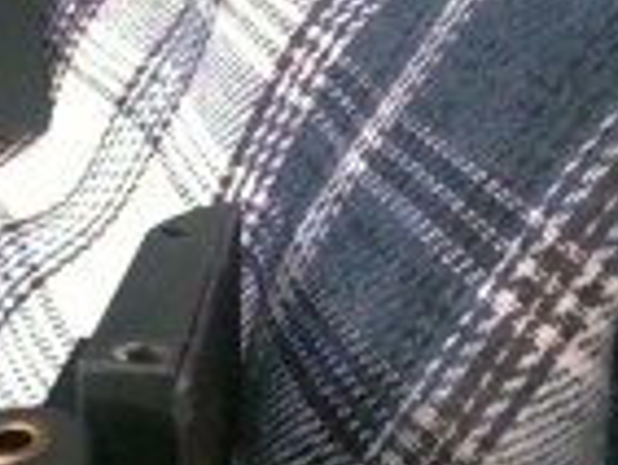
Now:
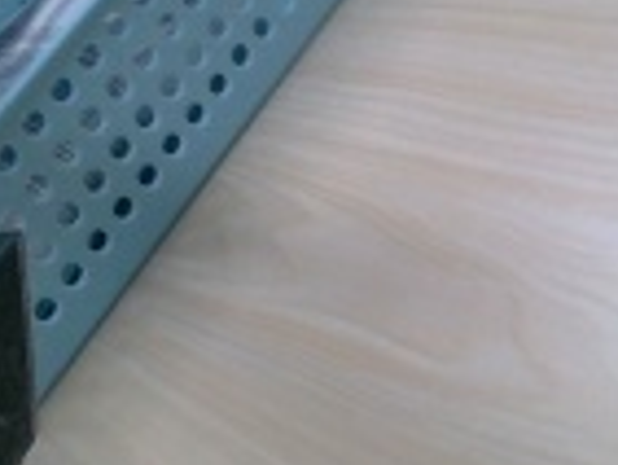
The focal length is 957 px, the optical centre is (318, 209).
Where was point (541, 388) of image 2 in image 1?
out of view
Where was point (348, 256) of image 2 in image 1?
out of view
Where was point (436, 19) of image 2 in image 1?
out of view
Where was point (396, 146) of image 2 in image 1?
out of view
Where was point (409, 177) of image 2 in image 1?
out of view
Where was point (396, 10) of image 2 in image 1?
out of view
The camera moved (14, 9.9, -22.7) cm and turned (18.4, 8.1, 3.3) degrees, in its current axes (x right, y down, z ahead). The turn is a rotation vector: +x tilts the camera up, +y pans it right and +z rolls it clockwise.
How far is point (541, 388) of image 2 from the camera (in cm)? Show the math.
In image 1: out of view, so can't triangulate
Depth: about 22.6 cm
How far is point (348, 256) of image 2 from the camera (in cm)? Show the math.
In image 1: out of view, so can't triangulate
Depth: about 29.8 cm
